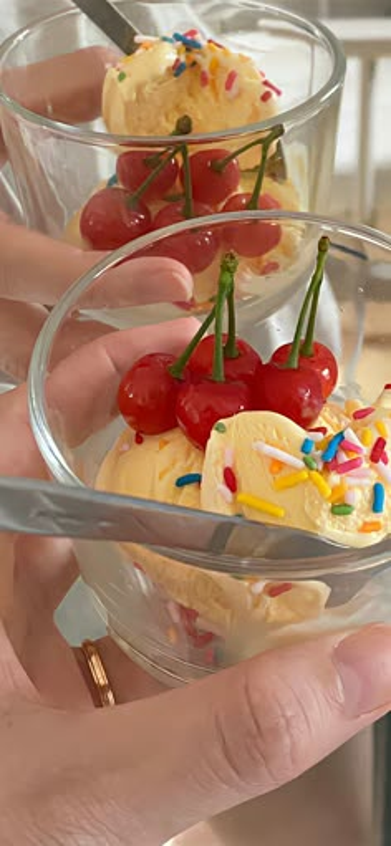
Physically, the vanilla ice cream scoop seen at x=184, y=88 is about 47 mm in length.
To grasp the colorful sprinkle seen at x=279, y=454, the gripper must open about 2 mm.
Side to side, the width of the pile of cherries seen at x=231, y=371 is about 46 mm.
